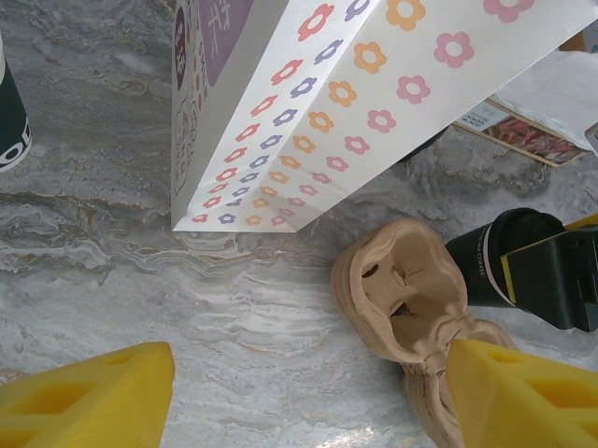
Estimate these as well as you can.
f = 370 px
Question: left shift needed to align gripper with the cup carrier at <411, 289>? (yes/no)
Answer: no

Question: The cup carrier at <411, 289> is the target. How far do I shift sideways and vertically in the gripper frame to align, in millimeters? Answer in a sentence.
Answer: In the tool frame, pointing the fingers straight at the cup carrier at <411, 289> calls for a shift of 98 millimeters to the right and 133 millimeters down.

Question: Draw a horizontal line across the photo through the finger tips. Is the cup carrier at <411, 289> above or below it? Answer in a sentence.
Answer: The cup carrier at <411, 289> appears above the finger tips in the photo.

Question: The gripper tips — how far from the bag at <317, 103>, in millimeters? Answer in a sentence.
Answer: The Euclidean distance from the gripper fingertips to the bag at <317, 103> is 131 millimeters.

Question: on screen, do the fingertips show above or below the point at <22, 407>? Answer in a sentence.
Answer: In the shot, the fingertips are above the point at <22, 407>.

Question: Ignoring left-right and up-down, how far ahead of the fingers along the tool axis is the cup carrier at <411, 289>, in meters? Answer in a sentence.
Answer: The approach depth from the fingertips to the cup carrier at <411, 289> is about 0.218 meters.

